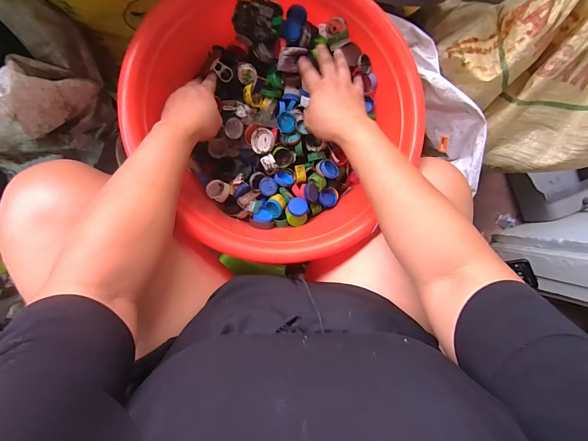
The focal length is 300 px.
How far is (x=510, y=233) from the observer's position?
2.717 feet

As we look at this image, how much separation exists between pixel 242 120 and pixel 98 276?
0.312 meters

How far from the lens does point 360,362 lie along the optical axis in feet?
0.737

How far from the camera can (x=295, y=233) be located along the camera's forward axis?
479 mm

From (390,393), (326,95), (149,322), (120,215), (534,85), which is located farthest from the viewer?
(534,85)

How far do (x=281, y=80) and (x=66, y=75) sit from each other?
31.0 cm

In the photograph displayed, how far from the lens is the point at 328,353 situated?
232mm

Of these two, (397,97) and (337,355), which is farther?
(397,97)

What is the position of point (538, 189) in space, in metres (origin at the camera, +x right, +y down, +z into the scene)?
(0.688, -0.089, 0.857)

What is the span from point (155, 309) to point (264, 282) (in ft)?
0.423

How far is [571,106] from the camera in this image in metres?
0.544

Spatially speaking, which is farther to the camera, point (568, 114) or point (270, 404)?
point (568, 114)

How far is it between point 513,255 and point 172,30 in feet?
3.031

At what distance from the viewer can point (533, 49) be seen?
0.481 meters

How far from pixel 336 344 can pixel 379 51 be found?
0.404 metres

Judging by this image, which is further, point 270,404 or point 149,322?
point 149,322

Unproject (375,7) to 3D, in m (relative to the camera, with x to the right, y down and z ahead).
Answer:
(0.111, -0.293, 0.410)

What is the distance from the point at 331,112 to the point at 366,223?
151 mm

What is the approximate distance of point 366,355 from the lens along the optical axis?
0.232 m

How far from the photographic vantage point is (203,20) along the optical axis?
413 mm

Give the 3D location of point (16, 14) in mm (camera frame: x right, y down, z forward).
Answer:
(-367, -273, 392)

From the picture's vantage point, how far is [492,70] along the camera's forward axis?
0.510m

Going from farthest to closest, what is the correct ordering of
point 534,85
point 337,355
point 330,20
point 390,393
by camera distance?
point 534,85 → point 330,20 → point 337,355 → point 390,393
